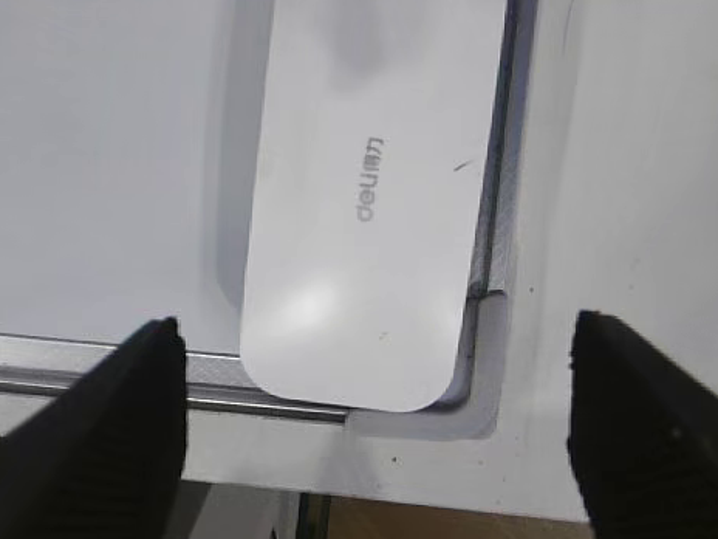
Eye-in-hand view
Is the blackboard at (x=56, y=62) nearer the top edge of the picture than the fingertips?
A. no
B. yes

B

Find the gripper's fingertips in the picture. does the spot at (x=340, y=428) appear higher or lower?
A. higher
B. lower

B

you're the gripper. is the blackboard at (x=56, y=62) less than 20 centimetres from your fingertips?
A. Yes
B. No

A

